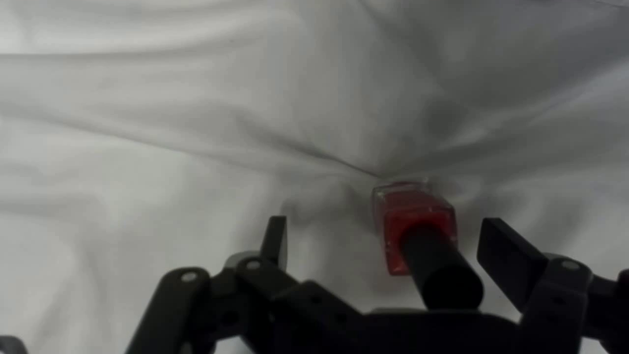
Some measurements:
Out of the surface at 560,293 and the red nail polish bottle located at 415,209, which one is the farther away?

The red nail polish bottle located at 415,209 lies farther out.

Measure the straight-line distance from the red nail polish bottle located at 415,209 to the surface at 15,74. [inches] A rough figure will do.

approx 8 in

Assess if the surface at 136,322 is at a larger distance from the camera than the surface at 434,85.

Yes.

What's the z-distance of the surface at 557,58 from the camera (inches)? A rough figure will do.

It's about 6 in away.

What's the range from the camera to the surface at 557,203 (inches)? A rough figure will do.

Roughly 7 in.

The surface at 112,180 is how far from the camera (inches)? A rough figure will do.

Looks like 7 in.

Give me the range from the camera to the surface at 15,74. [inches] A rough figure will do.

The surface at 15,74 sits about 7 in away.

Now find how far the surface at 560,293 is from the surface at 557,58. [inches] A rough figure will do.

Somewhere around 4 in.

